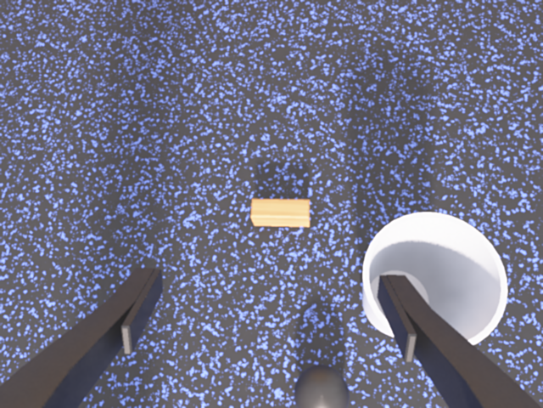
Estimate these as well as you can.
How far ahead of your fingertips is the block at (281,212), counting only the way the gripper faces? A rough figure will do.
19 cm
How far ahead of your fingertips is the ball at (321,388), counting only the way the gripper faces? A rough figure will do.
10 cm
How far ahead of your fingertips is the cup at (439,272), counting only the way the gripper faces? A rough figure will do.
14 cm
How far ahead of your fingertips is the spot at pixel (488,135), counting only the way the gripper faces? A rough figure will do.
25 cm
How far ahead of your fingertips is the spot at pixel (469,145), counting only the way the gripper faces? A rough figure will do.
24 cm
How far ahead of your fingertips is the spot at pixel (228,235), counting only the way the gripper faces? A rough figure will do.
21 cm
